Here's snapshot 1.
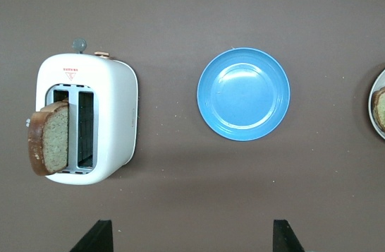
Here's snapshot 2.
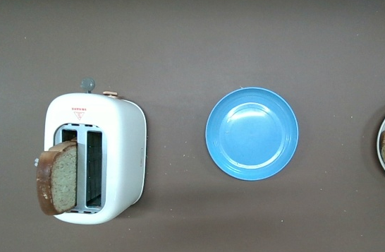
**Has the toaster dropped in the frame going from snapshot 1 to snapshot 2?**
yes

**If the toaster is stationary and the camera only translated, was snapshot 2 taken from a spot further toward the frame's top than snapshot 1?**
yes

